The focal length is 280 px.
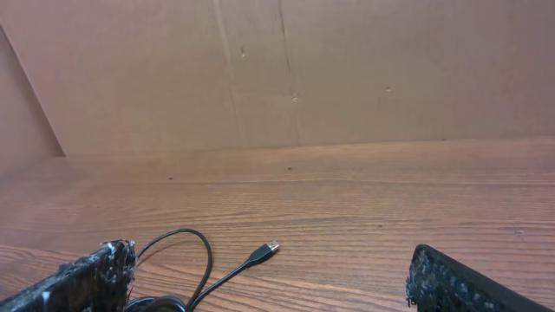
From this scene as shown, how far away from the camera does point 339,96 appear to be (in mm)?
590

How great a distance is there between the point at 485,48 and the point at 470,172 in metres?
0.222

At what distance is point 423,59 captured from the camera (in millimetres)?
515

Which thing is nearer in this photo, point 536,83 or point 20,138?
point 536,83

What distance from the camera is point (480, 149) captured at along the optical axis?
1.646 ft

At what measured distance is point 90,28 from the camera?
0.699m

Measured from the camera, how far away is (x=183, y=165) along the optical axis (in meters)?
0.680

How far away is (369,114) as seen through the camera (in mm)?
586

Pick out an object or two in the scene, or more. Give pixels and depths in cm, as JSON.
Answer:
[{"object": "brown cardboard wall", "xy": [277, 69], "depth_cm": 60.5}, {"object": "USB plug", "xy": [264, 252], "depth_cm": 35.4}]

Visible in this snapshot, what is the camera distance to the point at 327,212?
1.375 ft

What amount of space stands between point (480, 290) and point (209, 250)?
1.192 feet

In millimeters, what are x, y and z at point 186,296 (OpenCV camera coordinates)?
(-103, 165, 324)

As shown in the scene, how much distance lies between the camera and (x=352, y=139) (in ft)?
2.034

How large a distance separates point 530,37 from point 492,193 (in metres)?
0.279

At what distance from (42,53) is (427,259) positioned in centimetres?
103.3

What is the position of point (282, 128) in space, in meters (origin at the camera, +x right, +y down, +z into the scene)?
(0.017, -0.060, 0.660)

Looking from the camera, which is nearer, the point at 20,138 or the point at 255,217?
the point at 255,217

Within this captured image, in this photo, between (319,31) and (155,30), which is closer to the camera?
(319,31)
